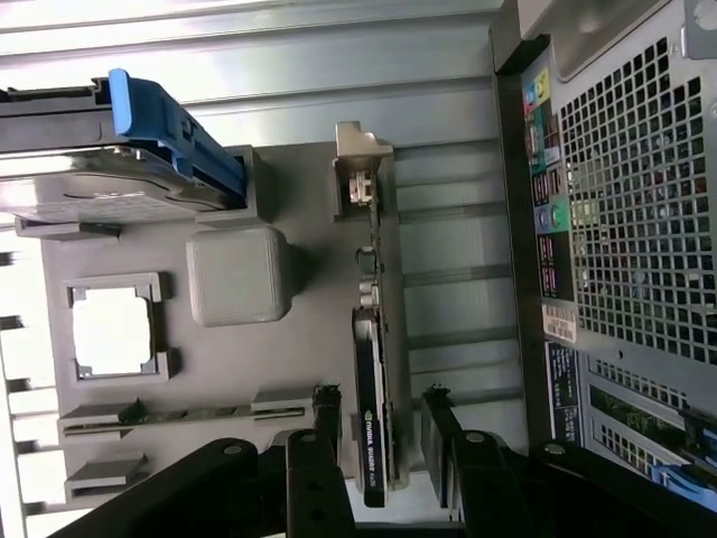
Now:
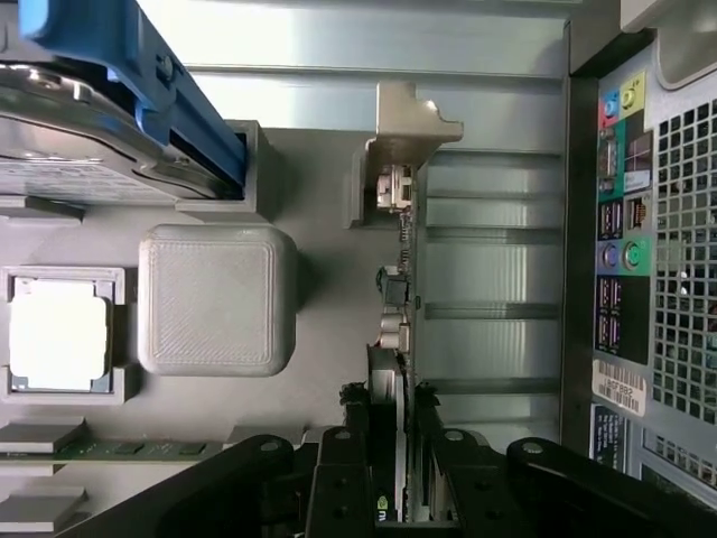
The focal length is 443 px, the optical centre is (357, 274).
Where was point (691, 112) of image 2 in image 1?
[577, 99]
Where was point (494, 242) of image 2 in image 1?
[455, 218]
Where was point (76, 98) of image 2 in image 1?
[138, 158]
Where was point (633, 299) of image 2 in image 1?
[561, 251]
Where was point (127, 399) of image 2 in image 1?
[170, 377]
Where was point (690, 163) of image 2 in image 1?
[581, 138]
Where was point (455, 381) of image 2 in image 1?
[433, 335]
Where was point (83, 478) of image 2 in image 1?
[143, 442]
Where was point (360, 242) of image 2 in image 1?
[342, 230]
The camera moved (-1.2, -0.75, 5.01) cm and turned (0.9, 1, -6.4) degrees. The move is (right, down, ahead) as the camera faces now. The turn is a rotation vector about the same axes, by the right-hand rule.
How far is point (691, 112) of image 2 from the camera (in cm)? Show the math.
Match in image 1: (577, 99)
Lens distortion: small
With the camera's turn undone = (577, 99) rotated by (-0.9, -1, 6.4) degrees = (584, 133)
Shift in x = 584 - 691 = -107 px
Pixels from centre = 584 - 357 = 227 px
Depth = (focal length × move right - pixels from centre × move ahead) / shift = (443 × (-1.2) - 227 × 5.01) / (-107) = (-531.6 - 1137.27) / (-107) = -1668.87 / (-107) = 15.6 cm
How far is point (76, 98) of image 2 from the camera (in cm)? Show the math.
Match in image 1: (138, 158)
Lens distortion: small
With the camera's turn undone = (138, 158) rotated by (-0.9, -1, 6.4) degrees = (143, 140)
Shift in x = 143 - 76 = 67 px
Pixels from centre = 143 - 357 = -214 px
Depth = (focal length × move right - pixels from centre × move ahead) / shift = (443 × (-1.2) - (-214) × 5.01) / 67 = (-531.6 - (-1072.14)) / 67 = 540.54 / 67 = 8.1 cm
